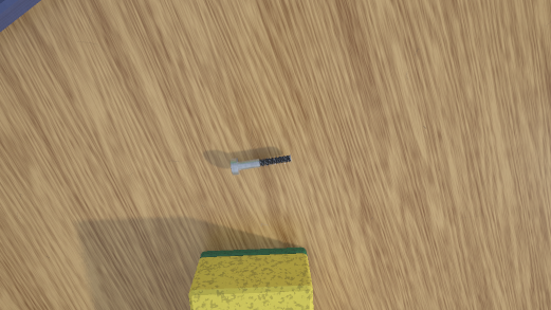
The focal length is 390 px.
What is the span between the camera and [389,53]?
0.675ft

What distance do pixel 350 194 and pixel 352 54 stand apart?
7.9cm

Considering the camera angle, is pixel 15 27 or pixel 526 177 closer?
pixel 15 27

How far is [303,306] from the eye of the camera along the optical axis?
8.00 inches

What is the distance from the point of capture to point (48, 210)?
22.9 cm

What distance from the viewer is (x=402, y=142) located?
8.66 inches

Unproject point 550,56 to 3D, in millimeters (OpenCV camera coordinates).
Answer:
(144, -52, 207)

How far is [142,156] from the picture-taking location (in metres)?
0.220

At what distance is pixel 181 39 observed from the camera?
202 mm

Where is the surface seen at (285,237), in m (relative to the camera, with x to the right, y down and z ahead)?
(0.006, 0.050, 0.237)

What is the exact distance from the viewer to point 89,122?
214 millimetres

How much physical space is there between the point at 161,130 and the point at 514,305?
0.812ft

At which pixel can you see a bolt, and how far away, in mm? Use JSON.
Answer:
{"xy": [256, 163], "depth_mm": 215}

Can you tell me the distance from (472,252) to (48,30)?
271mm

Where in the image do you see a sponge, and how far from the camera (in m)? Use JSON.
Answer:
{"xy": [252, 299], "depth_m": 0.202}

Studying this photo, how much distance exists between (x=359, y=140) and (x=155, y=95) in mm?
115

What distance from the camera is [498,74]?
0.210m
